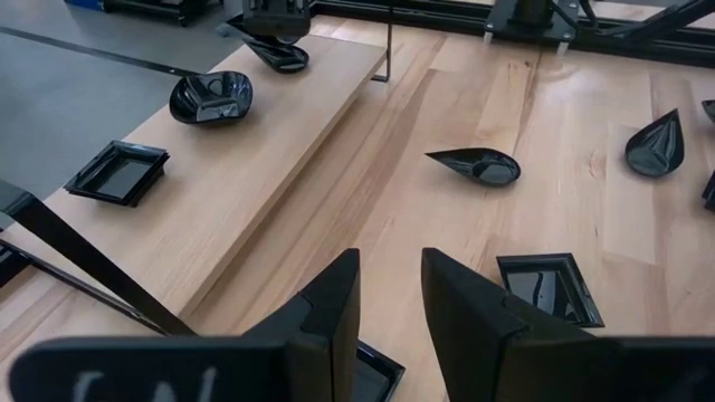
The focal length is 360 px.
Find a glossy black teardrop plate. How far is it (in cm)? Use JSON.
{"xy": [656, 144], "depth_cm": 37.2}
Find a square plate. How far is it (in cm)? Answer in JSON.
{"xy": [120, 173], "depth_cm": 32.2}
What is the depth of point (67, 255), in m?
0.164
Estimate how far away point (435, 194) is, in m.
0.365
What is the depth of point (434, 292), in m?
0.090
